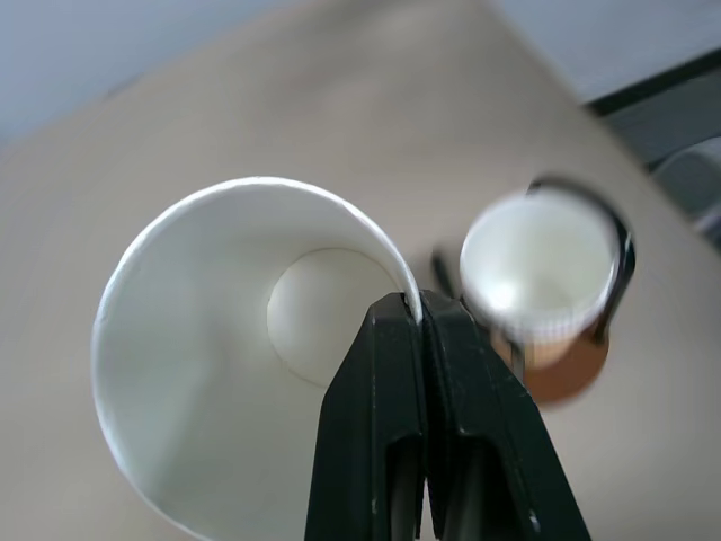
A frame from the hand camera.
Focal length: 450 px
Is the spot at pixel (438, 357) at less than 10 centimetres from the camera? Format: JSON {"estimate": true}
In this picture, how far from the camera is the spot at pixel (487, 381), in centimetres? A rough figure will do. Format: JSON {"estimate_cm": 6}
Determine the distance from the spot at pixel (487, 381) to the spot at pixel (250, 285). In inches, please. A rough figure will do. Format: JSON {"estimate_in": 4}
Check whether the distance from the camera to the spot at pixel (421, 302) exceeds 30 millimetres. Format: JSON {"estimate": true}
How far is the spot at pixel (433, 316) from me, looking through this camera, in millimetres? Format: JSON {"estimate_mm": 77}
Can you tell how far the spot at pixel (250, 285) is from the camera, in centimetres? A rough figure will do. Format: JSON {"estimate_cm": 14}
